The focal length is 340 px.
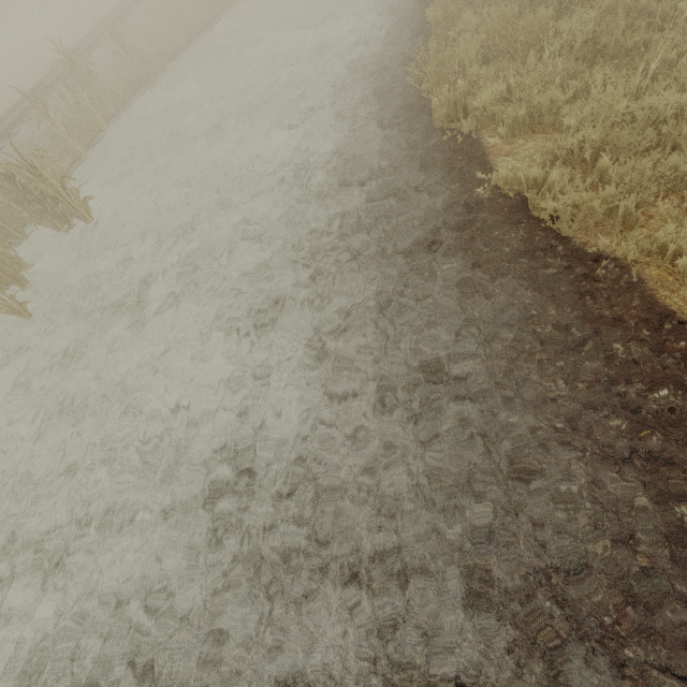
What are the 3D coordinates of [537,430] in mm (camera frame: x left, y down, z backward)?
(-1595, 720, -2828)

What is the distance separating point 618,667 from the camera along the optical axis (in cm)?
206

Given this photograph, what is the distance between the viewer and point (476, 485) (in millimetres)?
2789

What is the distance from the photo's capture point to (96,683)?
304 cm

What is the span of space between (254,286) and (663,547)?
4860 mm

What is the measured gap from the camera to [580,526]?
96.1 inches

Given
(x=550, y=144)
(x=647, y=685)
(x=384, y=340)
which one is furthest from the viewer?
(x=550, y=144)

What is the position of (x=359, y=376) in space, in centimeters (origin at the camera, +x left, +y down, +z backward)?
(-17, 35, -366)

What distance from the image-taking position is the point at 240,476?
3562 millimetres

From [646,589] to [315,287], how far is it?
13.2ft

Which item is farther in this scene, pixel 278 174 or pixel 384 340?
pixel 278 174

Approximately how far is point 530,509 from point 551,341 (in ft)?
4.78

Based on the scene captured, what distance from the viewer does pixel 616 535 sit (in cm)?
235

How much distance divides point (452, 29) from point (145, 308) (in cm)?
741

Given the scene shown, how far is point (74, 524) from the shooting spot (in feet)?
13.1

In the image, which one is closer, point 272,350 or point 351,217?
point 272,350

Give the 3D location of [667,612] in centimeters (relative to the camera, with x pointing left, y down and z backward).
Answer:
(-198, 165, -211)

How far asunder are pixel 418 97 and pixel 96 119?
1058cm

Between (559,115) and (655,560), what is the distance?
4.71 meters

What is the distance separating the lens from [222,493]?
11.6 ft

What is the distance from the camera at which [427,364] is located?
3.45 metres

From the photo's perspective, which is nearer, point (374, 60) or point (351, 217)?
point (351, 217)

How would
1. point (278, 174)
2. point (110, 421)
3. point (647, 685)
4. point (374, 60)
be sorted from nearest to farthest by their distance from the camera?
point (647, 685) → point (110, 421) → point (278, 174) → point (374, 60)
